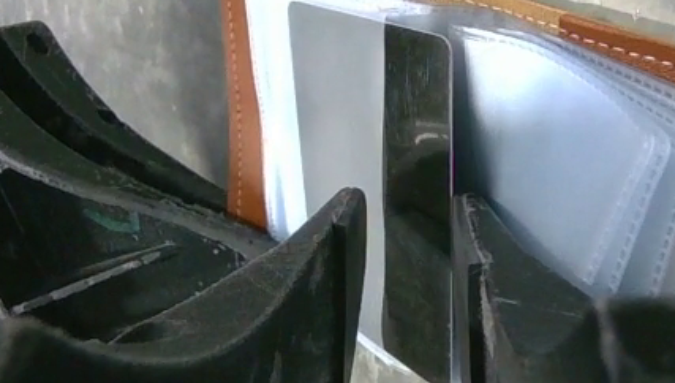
### Estimate depth: the spot at pixel x=334, y=310. Measure in cm.
around 11.1 centimeters

### Can you tell if the spot at pixel x=192, y=322 is more than 20 centimeters away from the camera?
no

### The spot at pixel x=365, y=173 is how far from the camera, in cm?
around 16.0 centimeters

### Can you tell me whether the spot at pixel x=520, y=209 or the spot at pixel x=629, y=178 is closer to the camera?
the spot at pixel x=629, y=178

### Distance of the spot at pixel x=587, y=87 from the lens, in cm?
around 10.9 centimeters

### How far is the spot at pixel x=365, y=173 located from the spot at pixel x=629, y=178, in cm?
around 6.7 centimeters

